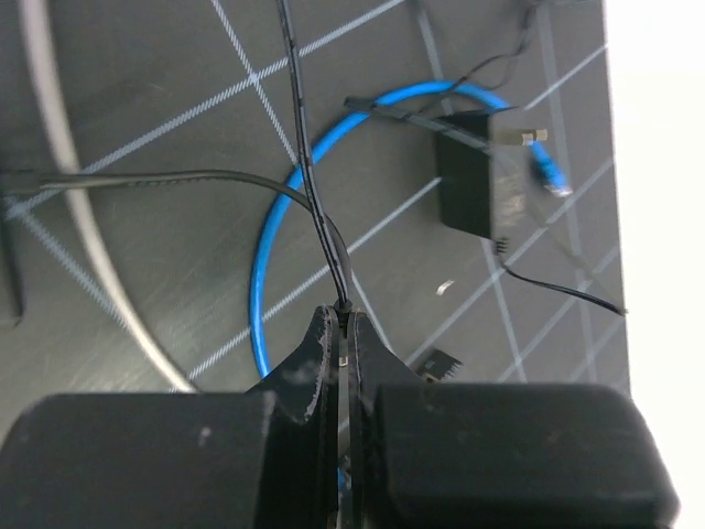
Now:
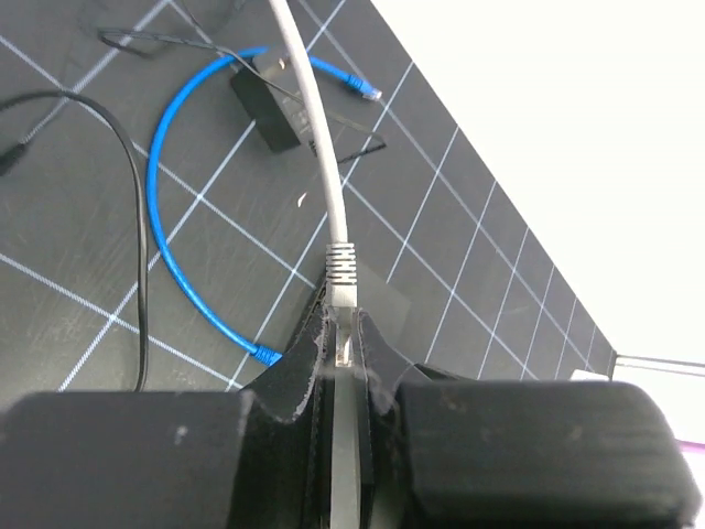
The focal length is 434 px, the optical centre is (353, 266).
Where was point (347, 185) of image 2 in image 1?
[494, 283]
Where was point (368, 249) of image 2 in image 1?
[480, 361]
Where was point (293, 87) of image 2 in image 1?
[516, 166]
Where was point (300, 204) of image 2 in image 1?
[440, 293]
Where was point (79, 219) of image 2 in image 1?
[196, 245]
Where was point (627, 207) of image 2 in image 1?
out of view
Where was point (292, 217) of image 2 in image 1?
[425, 306]
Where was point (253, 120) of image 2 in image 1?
[438, 178]
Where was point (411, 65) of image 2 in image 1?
[610, 163]
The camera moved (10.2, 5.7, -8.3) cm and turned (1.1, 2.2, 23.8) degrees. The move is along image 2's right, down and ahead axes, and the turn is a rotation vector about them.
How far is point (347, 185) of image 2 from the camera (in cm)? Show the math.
Same point in image 1: (494, 283)
Lens distortion: small
Corrected for the turn = (494, 283) rotated by (-1.1, -2.2, -23.8) degrees = (473, 237)
Shift in x = 473 - 347 = 126 px
Pixels from centre = 473 - 353 = 120 px
Depth = (focal length * move right - pixels from centre * move ahead) / shift = (434 * 10.2 - 120 * (-8.3)) / 126 = (4426.8 - (-996)) / 126 = 5422.8 / 126 = 43.0 cm
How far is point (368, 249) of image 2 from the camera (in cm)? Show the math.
Same point in image 1: (480, 361)
Lens distortion: small
Corrected for the turn = (480, 361) rotated by (-1.1, -2.2, -23.8) degrees = (492, 313)
Shift in x = 492 - 368 = 124 px
Pixels from centre = 492 - 353 = 139 px
Depth = (focal length * move right - pixels from centre * move ahead) / shift = (434 * 10.2 - 139 * (-8.3)) / 124 = (4426.8 - (-1153.7)) / 124 = 5580.5 / 124 = 45.0 cm
